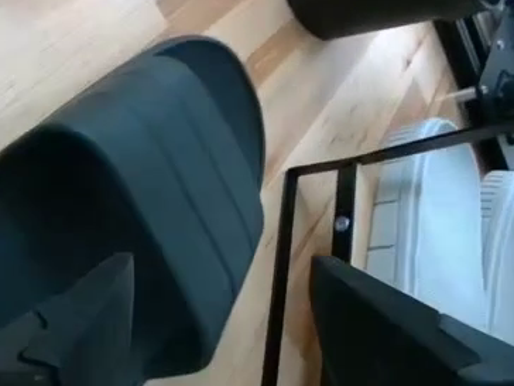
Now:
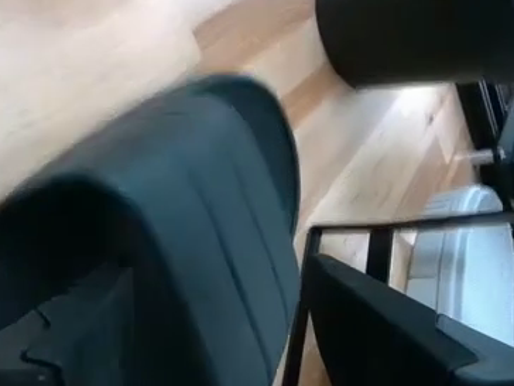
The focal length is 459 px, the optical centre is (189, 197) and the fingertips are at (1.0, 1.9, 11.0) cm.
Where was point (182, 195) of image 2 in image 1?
[147, 149]
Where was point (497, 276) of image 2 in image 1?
[460, 197]
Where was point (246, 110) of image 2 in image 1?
[202, 68]
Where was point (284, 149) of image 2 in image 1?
[246, 99]
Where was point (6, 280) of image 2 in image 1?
[9, 221]
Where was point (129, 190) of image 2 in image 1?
[102, 143]
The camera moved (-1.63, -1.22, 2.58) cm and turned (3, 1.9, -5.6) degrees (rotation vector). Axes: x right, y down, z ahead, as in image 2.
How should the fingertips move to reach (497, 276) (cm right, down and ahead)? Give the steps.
Same point in image 1: (460, 197)
Lens distortion: small
Without the rotation = (460, 197) rotated by (-3, -1.9, 5.6) degrees = (438, 246)
Parallax in x = 438 - 497 = -59 px
Pixels from centre = 438 - 189 = 249 px
Depth = (focal length * move right - pixels from centre * move ahead) / parallax = (459 * (-1.63) - 249 * 2.58) / (-59) = (-748.17 - 642.42) / (-59) = -1390.59 / (-59) = 23.6 cm
Right of the camera ≈ 16.1 cm
Down from the camera ≈ 4.1 cm
From the fingertips = (right, down, depth) - fingertips = (16.1, 4.1, 23.6) - (1.0, 1.9, 11.0) = (15.1, 2.2, 12.6) cm
If I closed now, would that point be between the fingertips? no
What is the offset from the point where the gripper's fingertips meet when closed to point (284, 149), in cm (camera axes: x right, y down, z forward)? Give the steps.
Same point in image 1: (246, 99)
Lens distortion: small
Without the rotation = (246, 99) rotated by (-3, -1.9, 5.6) degrees = (238, 129)
Parallax in x = 238 - 284 = -46 px
Pixels from centre = 238 - 189 = 49 px
Depth = (focal length * move right - pixels from centre * move ahead) / parallax = (459 * (-1.63) - 49 * 2.58) / (-46) = (-748.17 - 126.42) / (-46) = -874.59 / (-46) = 19.0 cm
Right of the camera = (x - centre x) * depth / focal length = (284 - 189) * 19.0 / 459 = 3.9 cm
Down from the camera = (y - centre y) * depth / focal length = (149 - 197) * 19.0 / 459 = -2.0 cm
From the fingertips = (right, down, depth) - fingertips = (3.9, -2.0, 19.0) - (1.0, 1.9, 11.0) = (2.9, -3.9, 8.0) cm
If I closed now, would that point be between the fingertips? no
